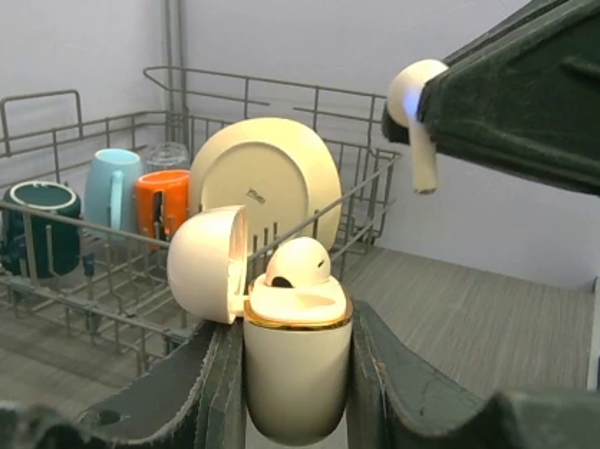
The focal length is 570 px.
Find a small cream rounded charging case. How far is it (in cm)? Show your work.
Pixel: (297, 319)
Endpoints: (209, 211), (341, 418)
Size in the image = √((341 - 209)² + (418 - 211)²) = 246 px
Actual size ≈ 5.3 cm
Depth = focal length × actual size / size in the image = 570 × 5.3 / 246 = 12.3 cm
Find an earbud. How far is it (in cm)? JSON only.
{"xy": [300, 261], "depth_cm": 12.7}
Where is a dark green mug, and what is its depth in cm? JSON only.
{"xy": [58, 254], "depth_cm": 63.0}
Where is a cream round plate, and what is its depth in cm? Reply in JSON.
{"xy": [272, 167], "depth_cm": 63.6}
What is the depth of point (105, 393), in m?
0.51
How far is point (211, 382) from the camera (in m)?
0.09
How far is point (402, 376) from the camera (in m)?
0.09
